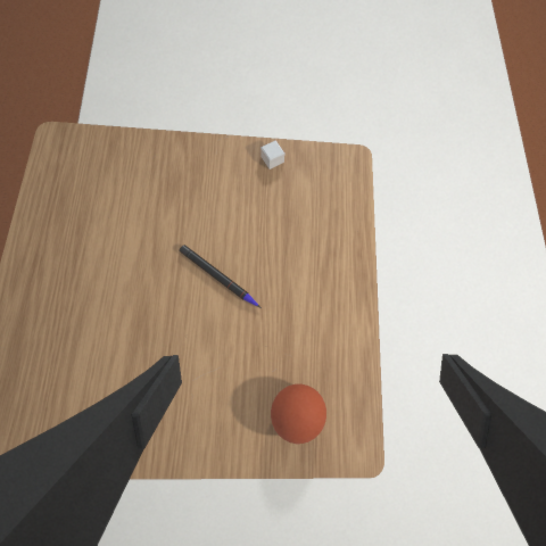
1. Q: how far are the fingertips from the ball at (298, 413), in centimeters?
25.1
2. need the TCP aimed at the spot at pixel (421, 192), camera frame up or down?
up
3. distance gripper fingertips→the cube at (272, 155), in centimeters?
38.7
